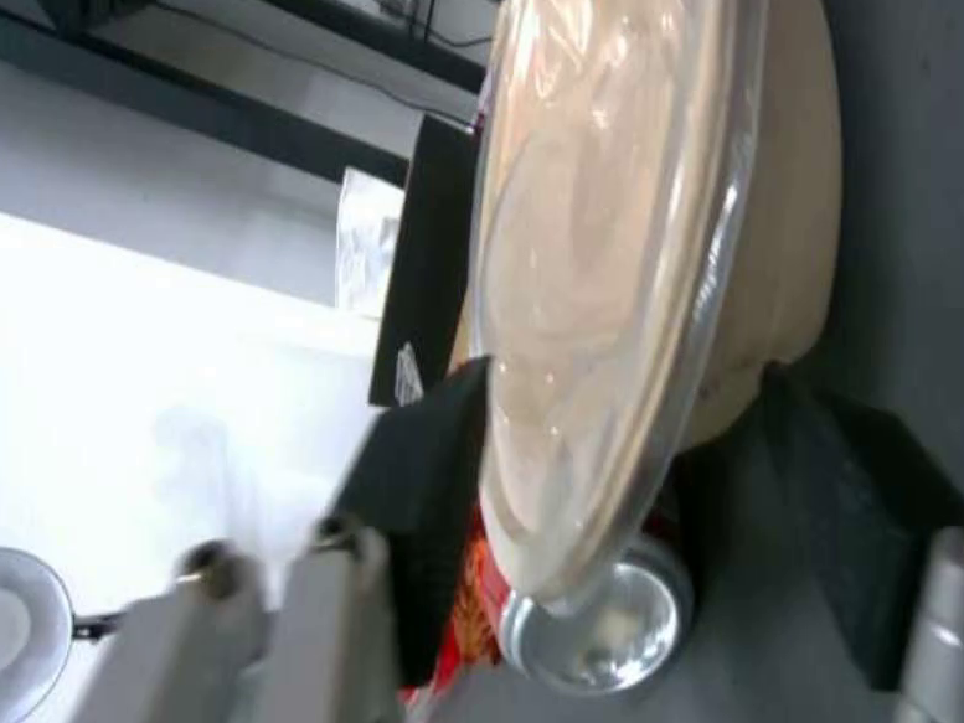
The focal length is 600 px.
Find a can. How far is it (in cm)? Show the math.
Pixel: (624, 633)
Opposite edges: (499, 643), (688, 571)
Apparent span = sqrt((688 - 499)^2 + (643 - 571)^2) = 202 px
True span ≈ 5.4 cm
Depth = focal length * true span / apparent span = 600 * 5.4 / 202 = 16.0 cm
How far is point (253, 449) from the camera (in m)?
0.787
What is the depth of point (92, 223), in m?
0.659
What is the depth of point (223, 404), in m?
0.752
